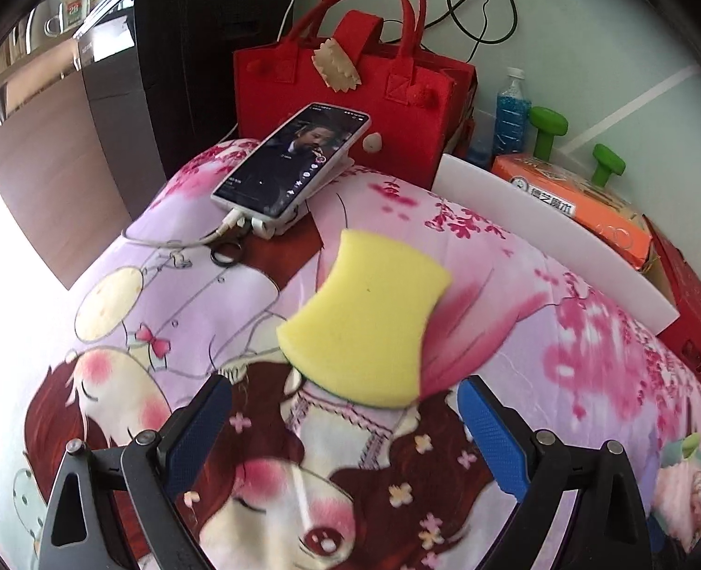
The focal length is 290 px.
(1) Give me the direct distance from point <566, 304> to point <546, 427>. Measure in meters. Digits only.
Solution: 0.123
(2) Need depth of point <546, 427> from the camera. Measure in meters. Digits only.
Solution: 0.143
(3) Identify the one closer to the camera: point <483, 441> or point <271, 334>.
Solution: point <483, 441>
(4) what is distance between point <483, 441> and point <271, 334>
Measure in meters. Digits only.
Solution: 0.126
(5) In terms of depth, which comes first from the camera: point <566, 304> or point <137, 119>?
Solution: point <566, 304>
